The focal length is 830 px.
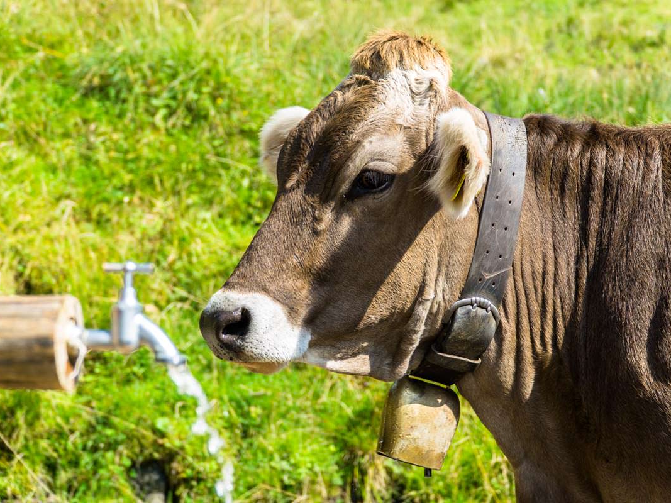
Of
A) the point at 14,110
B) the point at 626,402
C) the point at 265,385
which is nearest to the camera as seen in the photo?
the point at 626,402

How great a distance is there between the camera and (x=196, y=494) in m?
4.51

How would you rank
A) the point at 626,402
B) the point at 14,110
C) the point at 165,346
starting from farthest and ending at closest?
the point at 14,110 > the point at 626,402 > the point at 165,346

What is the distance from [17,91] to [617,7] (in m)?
5.40

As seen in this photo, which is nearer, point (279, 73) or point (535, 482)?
point (535, 482)

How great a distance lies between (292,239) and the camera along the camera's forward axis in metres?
2.81

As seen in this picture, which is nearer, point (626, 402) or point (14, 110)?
point (626, 402)

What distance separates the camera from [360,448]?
453cm

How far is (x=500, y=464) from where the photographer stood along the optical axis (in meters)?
4.41

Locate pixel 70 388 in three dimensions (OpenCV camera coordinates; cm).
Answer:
(-68, 35, 214)

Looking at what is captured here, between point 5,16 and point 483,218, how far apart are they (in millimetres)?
5367

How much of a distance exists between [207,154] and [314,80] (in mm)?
1100

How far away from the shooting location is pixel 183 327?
5196mm

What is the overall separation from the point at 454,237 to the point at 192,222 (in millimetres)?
3206

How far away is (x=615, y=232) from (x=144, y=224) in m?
3.60

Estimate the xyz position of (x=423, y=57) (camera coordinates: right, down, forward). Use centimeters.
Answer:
(32, -70, 298)

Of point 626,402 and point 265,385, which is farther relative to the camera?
point 265,385

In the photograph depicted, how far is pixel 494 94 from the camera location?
6.01 m

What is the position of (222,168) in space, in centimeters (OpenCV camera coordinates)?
(-82, -60, 602)

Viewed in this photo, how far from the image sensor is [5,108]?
20.2 feet

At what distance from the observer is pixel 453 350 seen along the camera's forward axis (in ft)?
9.42

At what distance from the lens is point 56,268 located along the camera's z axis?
5213mm

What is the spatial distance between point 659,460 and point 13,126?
5.08 m
